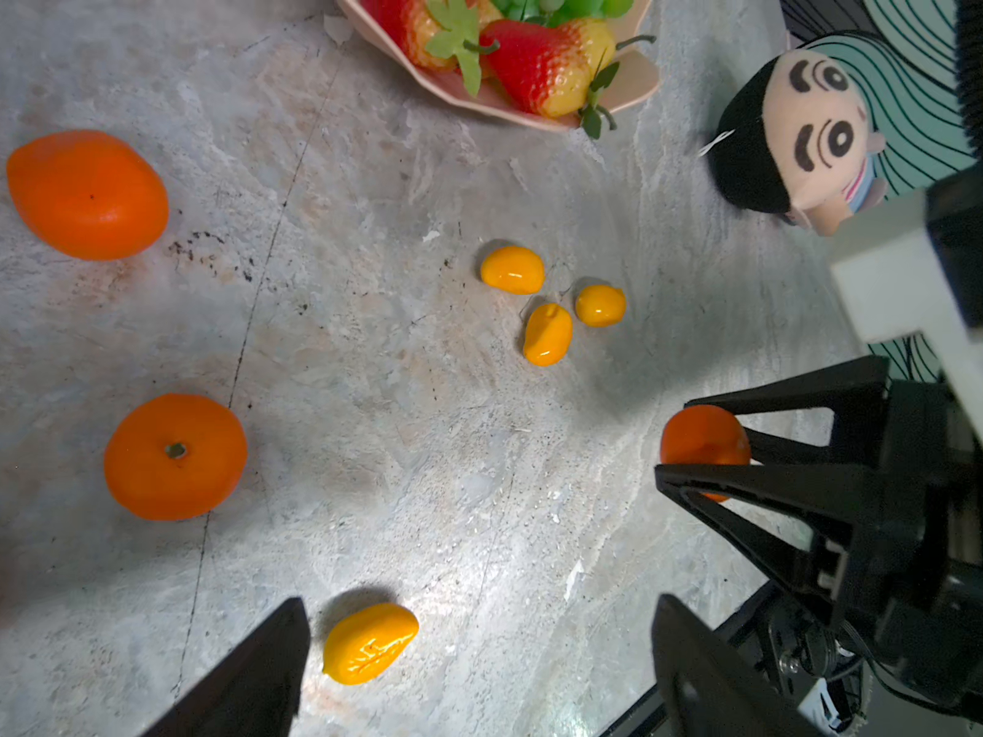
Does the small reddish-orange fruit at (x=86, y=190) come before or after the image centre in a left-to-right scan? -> Before
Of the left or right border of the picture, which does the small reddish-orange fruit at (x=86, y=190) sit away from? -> Right
